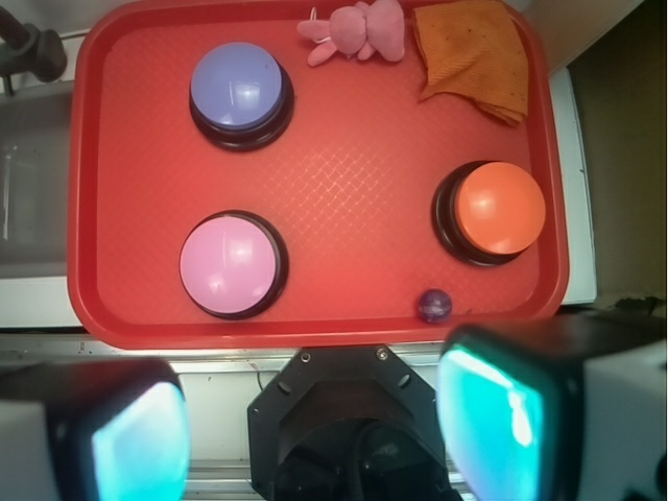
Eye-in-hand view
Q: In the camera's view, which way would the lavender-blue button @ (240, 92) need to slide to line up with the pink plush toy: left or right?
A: right
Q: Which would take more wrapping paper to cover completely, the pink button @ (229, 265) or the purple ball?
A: the pink button
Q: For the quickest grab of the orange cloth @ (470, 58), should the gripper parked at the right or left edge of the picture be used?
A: right
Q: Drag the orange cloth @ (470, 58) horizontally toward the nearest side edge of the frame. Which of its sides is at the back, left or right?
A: left
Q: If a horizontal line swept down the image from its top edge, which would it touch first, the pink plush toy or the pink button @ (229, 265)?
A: the pink plush toy
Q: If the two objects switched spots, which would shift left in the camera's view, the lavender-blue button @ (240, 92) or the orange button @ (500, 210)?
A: the orange button
